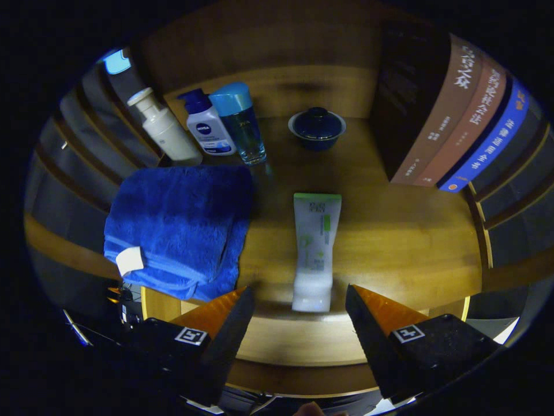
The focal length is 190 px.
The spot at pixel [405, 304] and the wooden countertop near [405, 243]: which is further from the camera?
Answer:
the wooden countertop near [405, 243]
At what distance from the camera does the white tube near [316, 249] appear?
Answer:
186 millimeters
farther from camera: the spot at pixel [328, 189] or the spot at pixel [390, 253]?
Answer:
the spot at pixel [328, 189]
